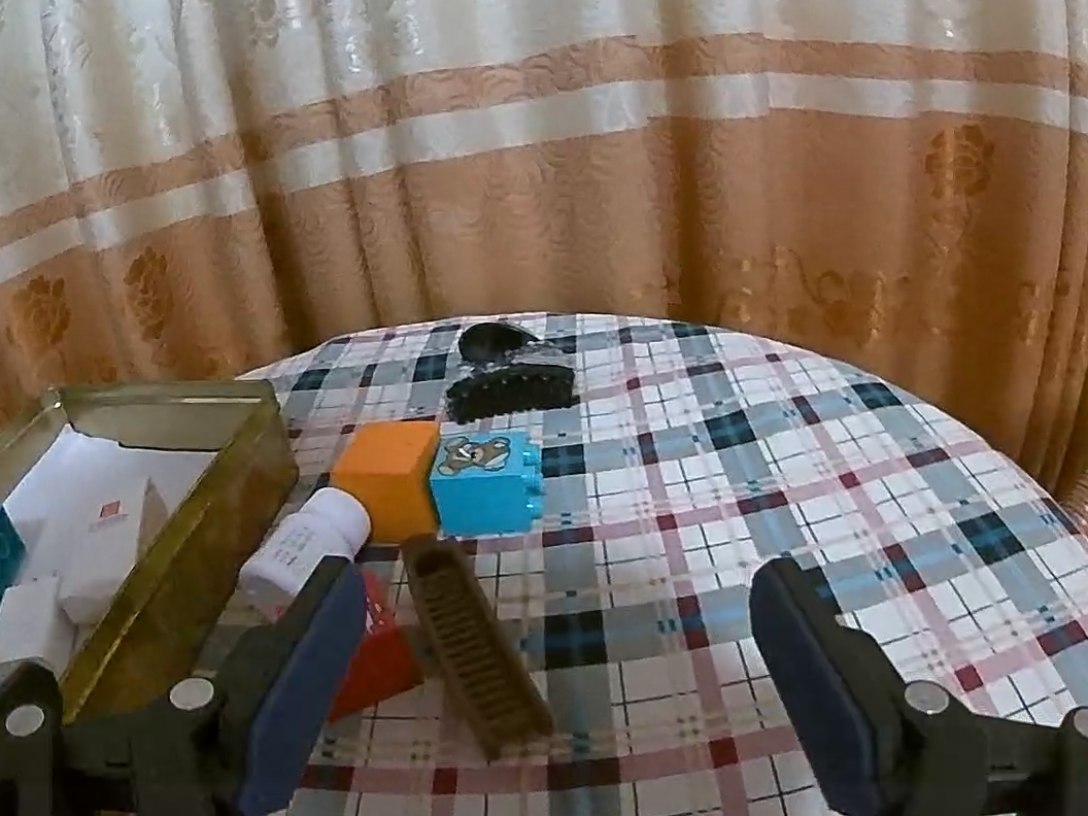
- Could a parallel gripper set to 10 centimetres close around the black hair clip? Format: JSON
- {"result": true}
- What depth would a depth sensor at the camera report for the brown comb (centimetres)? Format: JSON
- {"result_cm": 19.7}
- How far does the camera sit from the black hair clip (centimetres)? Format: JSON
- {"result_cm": 33.6}
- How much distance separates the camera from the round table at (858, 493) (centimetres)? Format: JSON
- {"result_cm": 24.1}
